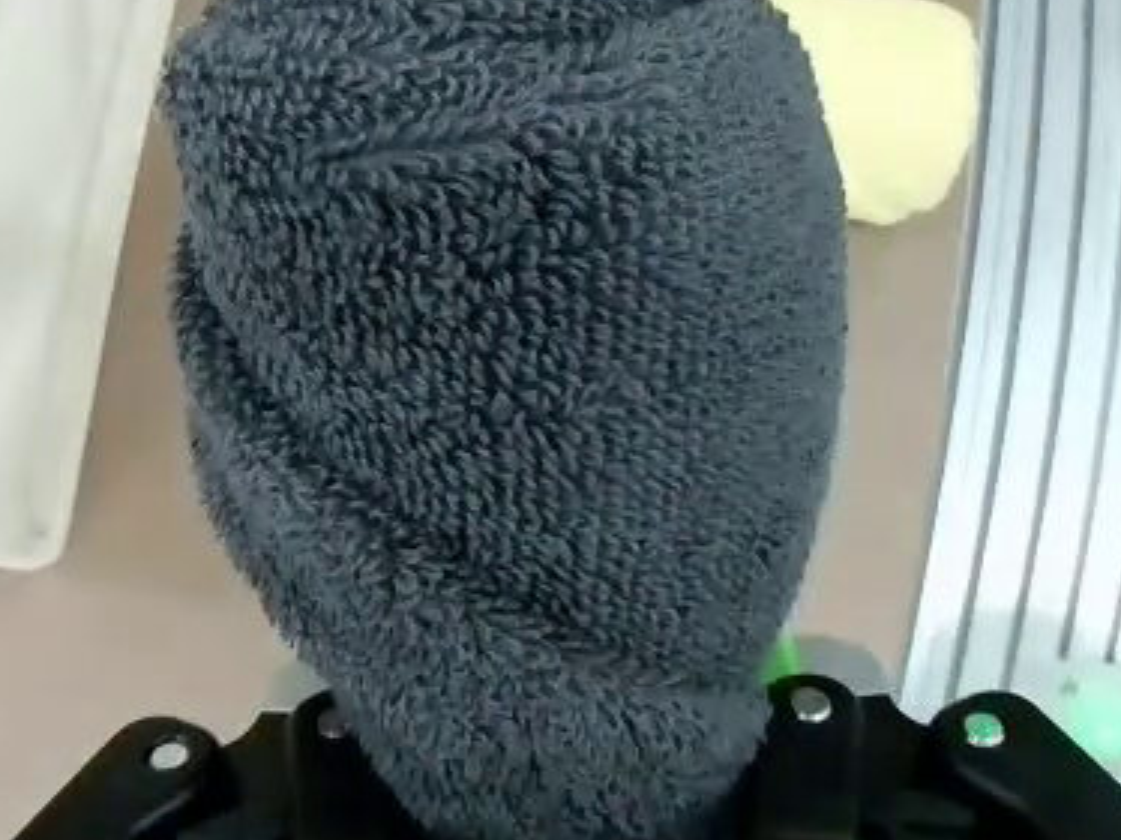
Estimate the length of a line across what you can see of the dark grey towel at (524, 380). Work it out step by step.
Actual span ≈ 5.8 cm
Edge pixels: (191, 396), (843, 366)
Apparent span = sqrt((843 - 191)^2 + (396 - 366)^2) = 653 px
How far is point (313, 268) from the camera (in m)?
0.081
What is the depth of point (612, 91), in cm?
7.8
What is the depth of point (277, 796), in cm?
10.2
